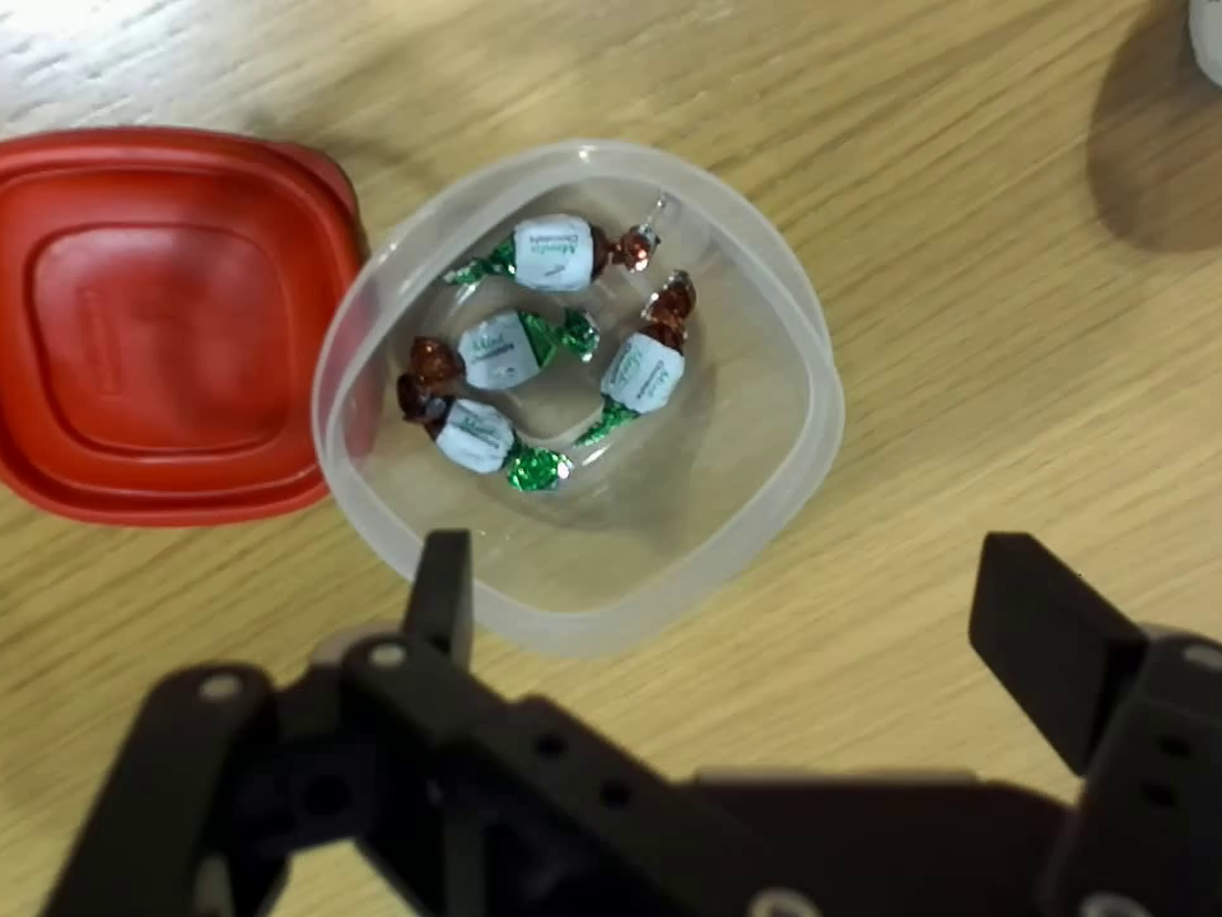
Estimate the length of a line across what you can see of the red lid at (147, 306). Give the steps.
Actual span ≈ 11.5 cm
Edge pixels: (147, 126), (147, 526)
Span in pixels = 526 − 126 = 400 px
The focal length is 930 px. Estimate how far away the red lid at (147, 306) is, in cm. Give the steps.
Depth = focal length × actual span / span in pixels = 930 × 11.5 / 400 = 26.7 cm
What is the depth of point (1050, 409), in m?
0.33
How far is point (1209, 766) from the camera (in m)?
0.09
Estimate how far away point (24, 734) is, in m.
0.32
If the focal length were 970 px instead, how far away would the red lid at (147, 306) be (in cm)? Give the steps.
Depth = focal length × actual span / span in pixels = 970 × 11.5 / 400 = 27.9 cm
